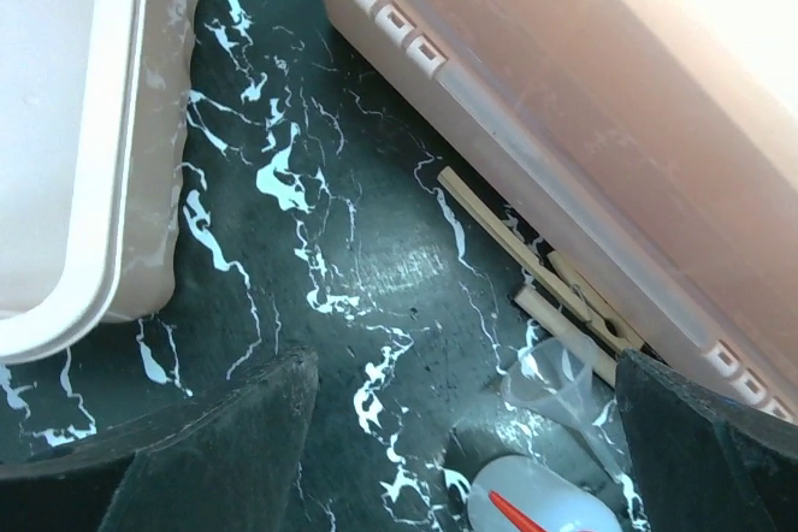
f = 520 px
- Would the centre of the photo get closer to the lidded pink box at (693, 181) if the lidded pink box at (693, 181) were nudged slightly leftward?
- yes
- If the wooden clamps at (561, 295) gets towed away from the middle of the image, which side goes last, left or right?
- left
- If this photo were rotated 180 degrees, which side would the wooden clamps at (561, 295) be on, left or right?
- left
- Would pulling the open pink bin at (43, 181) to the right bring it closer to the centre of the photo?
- yes
